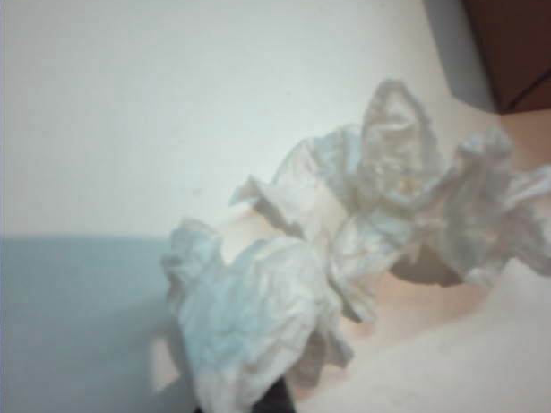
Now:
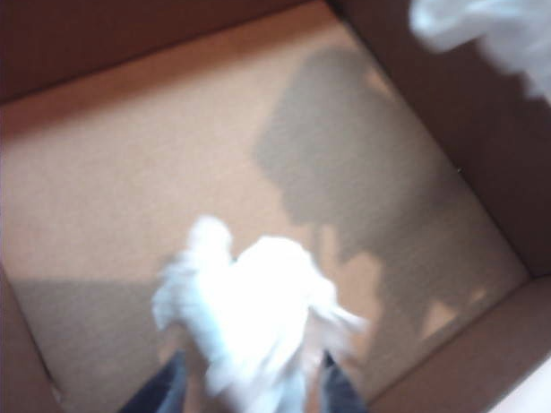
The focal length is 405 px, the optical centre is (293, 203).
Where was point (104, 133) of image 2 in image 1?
out of view
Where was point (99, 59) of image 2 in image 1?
out of view
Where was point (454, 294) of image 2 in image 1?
out of view
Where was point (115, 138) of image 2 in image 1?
out of view
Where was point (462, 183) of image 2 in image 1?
out of view
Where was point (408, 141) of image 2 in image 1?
out of view
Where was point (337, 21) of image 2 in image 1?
out of view
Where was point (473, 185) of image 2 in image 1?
out of view
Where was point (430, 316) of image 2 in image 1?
out of view
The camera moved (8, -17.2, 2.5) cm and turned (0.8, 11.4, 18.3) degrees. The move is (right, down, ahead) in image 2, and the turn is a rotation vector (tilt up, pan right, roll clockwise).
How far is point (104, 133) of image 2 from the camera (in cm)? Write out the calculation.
In image 1: out of view, so can't triangulate
Depth ~ 17.7 cm
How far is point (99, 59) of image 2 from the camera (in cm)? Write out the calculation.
In image 1: out of view, so can't triangulate
Depth ~ 18.1 cm
